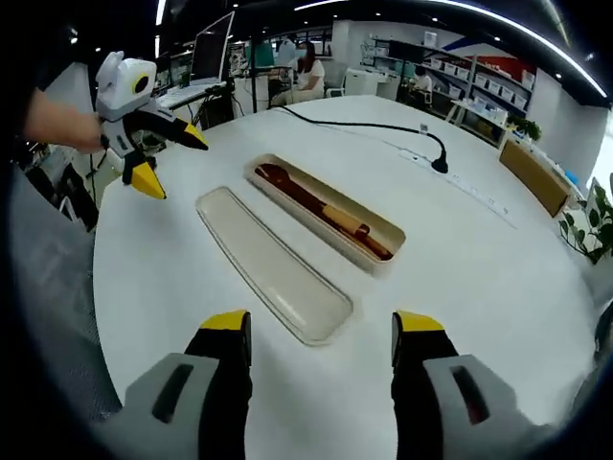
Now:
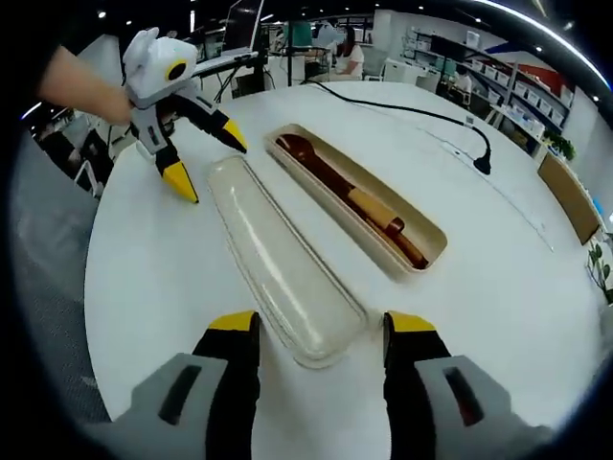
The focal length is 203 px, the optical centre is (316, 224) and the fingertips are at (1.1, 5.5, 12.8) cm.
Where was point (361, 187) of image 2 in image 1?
[331, 203]
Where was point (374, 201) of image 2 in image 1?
[343, 214]
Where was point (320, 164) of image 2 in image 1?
[295, 188]
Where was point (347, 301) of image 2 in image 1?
[333, 292]
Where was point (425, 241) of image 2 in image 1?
[388, 239]
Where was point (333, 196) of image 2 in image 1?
[309, 213]
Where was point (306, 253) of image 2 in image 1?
[294, 260]
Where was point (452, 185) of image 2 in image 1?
[411, 188]
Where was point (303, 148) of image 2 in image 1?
[279, 175]
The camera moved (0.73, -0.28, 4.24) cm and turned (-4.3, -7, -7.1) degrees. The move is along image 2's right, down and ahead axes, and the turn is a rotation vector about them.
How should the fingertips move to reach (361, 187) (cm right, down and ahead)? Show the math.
Match in image 1: (331, 203)
Lens distortion: small
Without the rotation = (331, 203) rotated by (4.3, 7, 7.1) degrees = (360, 191)
Disparity in y = 191 - 187 = 4 px, too small to triangulate
Depth ≈ 18.8 cm
Right of the camera ≈ 4.3 cm
Down from the camera ≈ -3.5 cm
Offset = (right, down, depth) - fingertips = (4.3, -3.5, 18.8) - (1.1, 5.5, 12.8) = (3.2, -9.0, 6.0) cm
Is that point where the fingertips would close? no
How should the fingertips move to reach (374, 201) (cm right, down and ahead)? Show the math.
Match in image 1: (343, 214)
Lens distortion: small
Without the rotation = (343, 214) rotated by (4.3, 7, 7.1) degrees = (371, 203)
Disparity in x = 371 - 374 = -3 px, too small to triangulate
Depth ≈ 16.8 cm
Right of the camera = (x - centre x) × depth / focal length = (374 - 316) × 16.8 / 203 = 4.8 cm
Down from the camera = (y - centre y) × depth / focal length = (201 - 224) × 16.8 / 203 = -1.9 cm
Offset = (right, down, depth) - fingertips = (4.8, -1.9, 16.8) - (1.1, 5.5, 12.8) = (3.7, -7.4, 4.0) cm
Is that point where the fingertips would close? no
